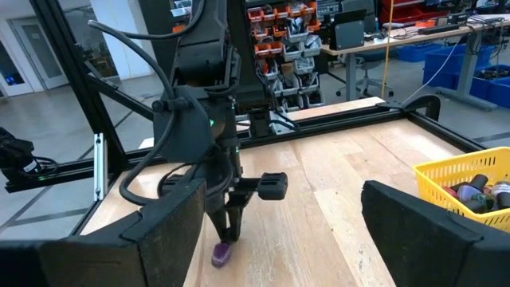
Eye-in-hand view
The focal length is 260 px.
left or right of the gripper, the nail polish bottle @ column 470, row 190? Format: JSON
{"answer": "right"}
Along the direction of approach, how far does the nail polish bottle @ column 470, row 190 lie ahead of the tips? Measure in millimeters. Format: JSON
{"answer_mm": 204}
